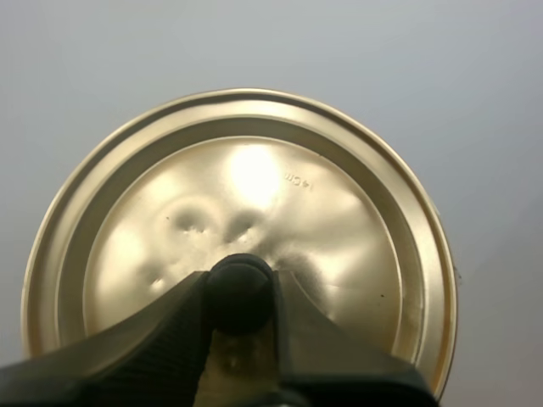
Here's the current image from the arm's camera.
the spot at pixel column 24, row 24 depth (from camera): 0.33 metres.
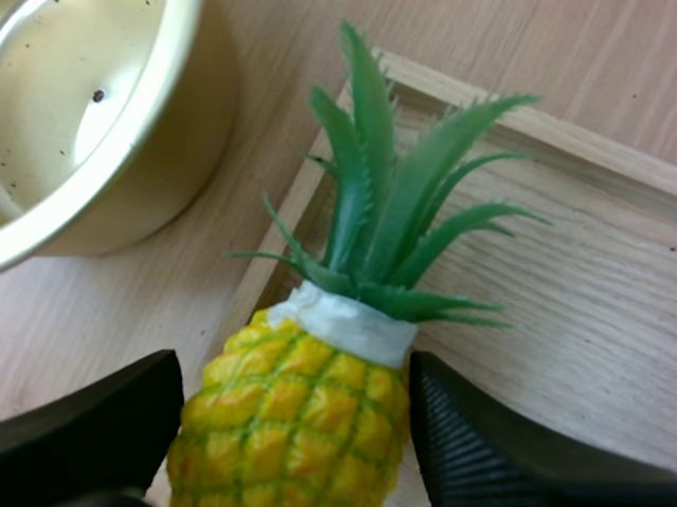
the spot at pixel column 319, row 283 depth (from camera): 0.10 metres.
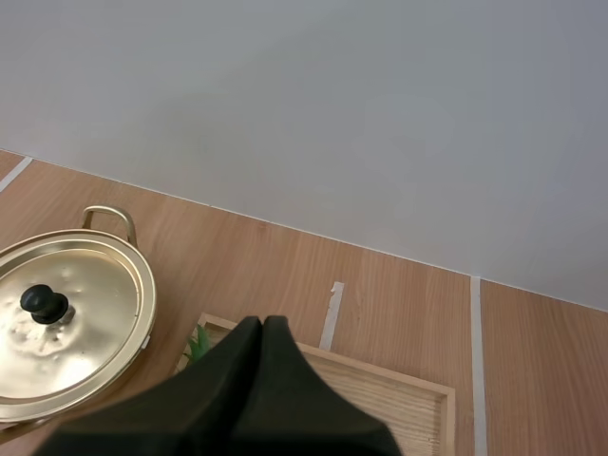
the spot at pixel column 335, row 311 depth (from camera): 0.41 metres.
